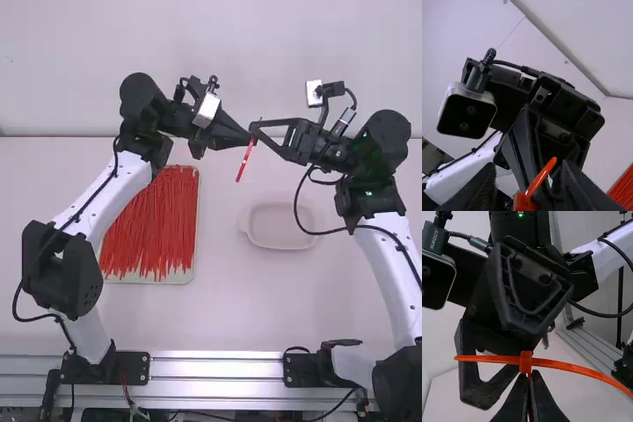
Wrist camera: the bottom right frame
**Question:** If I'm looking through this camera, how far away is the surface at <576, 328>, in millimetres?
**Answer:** around 871 millimeters

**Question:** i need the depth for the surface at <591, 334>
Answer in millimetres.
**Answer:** around 791 millimeters

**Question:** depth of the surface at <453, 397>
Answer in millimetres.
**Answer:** around 704 millimeters

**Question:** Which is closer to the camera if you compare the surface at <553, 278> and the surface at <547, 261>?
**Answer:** the surface at <553, 278>

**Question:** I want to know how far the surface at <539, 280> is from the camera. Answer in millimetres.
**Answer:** around 124 millimeters

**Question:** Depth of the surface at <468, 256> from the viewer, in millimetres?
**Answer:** around 152 millimeters

